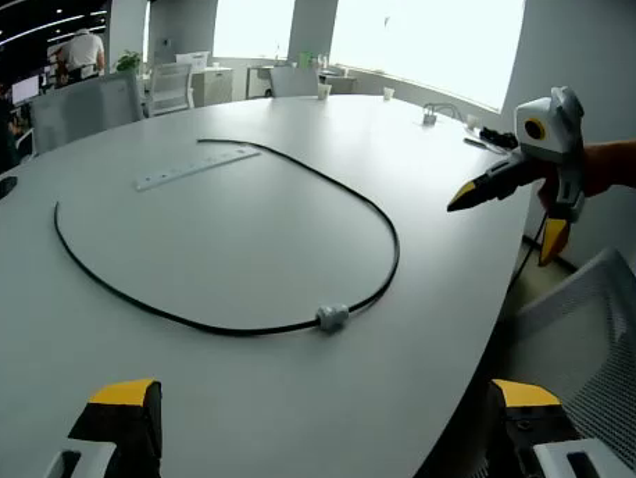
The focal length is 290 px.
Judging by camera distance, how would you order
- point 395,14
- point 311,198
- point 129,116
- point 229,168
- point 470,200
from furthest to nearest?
point 395,14
point 129,116
point 229,168
point 311,198
point 470,200

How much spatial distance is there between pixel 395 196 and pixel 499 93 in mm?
2217

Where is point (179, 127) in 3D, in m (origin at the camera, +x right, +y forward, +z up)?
(-0.438, 0.815, 0.360)

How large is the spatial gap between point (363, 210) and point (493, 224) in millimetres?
286

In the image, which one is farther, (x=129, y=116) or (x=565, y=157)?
(x=129, y=116)

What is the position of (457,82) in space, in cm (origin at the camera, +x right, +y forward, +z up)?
(120.9, 211.1, 139.1)

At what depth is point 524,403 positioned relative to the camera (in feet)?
0.24

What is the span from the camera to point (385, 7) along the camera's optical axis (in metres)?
2.20

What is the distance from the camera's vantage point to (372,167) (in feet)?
2.18

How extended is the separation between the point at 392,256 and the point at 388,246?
0.02 m

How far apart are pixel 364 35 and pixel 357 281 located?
308.1cm

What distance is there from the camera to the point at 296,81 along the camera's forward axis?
1496mm

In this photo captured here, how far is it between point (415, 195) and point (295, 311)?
0.39 metres

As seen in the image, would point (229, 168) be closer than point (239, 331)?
No

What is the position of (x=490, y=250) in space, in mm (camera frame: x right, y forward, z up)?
(298, 445, -17)

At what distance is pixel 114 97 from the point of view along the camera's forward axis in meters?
0.80

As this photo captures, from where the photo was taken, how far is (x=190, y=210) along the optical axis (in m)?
0.43

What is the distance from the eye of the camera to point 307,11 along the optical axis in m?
2.72

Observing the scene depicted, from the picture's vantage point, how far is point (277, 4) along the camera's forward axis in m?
2.96

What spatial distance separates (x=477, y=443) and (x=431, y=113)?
1.61m

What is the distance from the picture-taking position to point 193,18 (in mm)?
4038

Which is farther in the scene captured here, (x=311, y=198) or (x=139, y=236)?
(x=311, y=198)

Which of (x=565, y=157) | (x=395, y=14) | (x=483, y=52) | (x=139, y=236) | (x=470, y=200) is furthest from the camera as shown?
(x=395, y=14)
